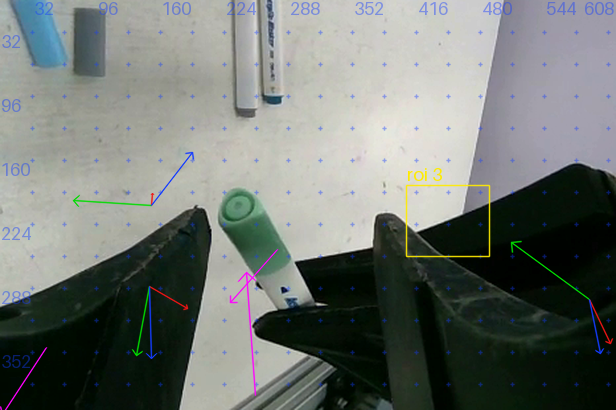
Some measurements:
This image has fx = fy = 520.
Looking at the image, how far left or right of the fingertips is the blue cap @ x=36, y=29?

About 4.3 inches to the left, I think.

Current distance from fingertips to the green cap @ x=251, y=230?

About 0.5 inches from the green cap @ x=251, y=230.

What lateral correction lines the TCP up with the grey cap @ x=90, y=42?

Best guess: 3.7 inches to the left.

